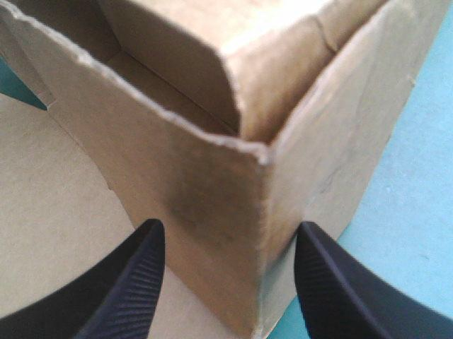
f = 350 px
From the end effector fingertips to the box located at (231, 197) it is 44 mm.
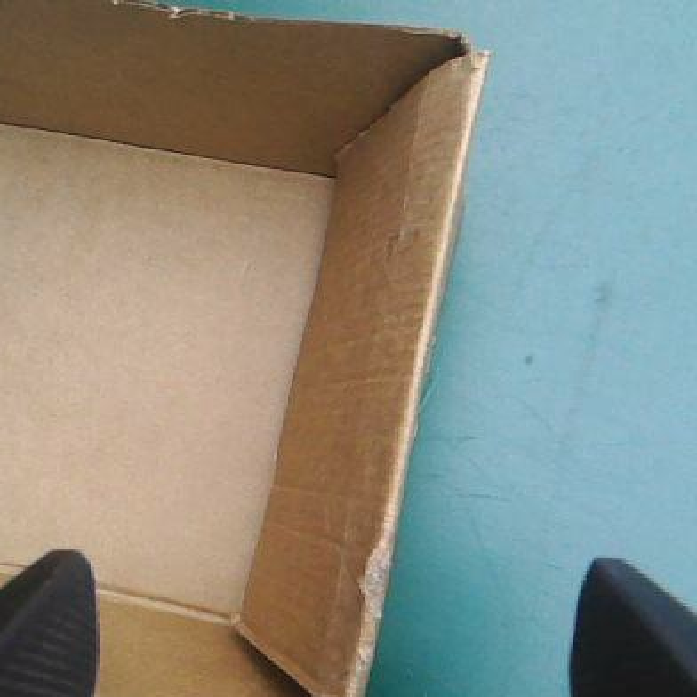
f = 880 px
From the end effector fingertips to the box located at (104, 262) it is 259 mm.
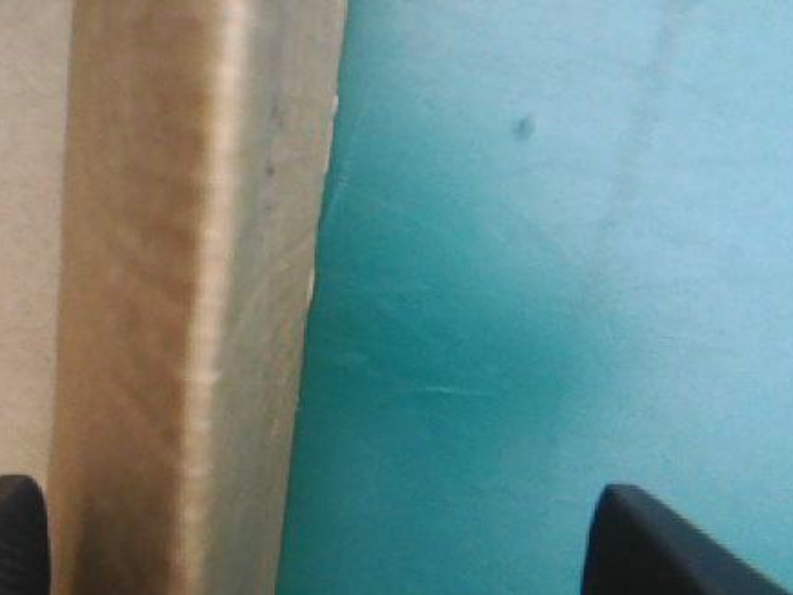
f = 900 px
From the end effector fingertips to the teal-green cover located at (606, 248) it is 88 mm.
